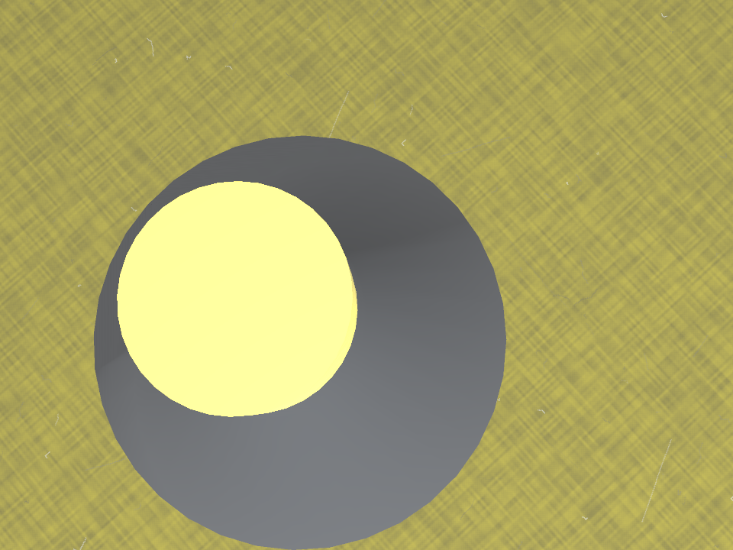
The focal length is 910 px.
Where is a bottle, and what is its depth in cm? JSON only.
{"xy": [296, 331], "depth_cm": 11.4}
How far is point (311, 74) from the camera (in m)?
0.442
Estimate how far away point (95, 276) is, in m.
0.432
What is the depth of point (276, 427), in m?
0.141
